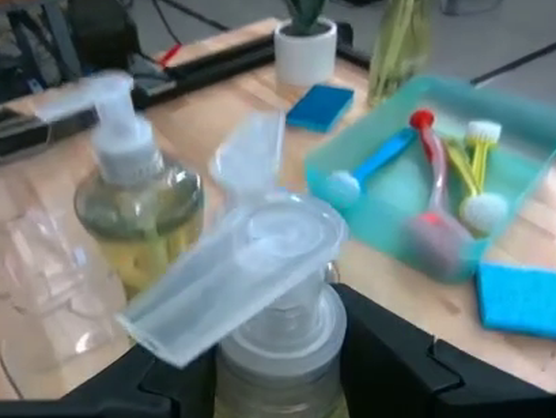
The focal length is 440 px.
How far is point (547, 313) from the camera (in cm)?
34.7
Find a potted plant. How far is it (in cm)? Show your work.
Position in the image: (306, 33)
Opposite edges: (275, 38), (336, 38)
Size in pixels = 336 - 275 = 61 px
Actual size ~ 9.2 cm
Depth = focal length * actual size / size in pixels = 440 * 9.2 / 61 = 66.4 cm
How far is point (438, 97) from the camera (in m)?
0.57
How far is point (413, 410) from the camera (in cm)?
6.4
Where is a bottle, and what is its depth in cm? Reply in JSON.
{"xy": [244, 297], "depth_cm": 7.7}
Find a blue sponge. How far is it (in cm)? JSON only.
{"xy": [548, 304], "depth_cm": 35.3}
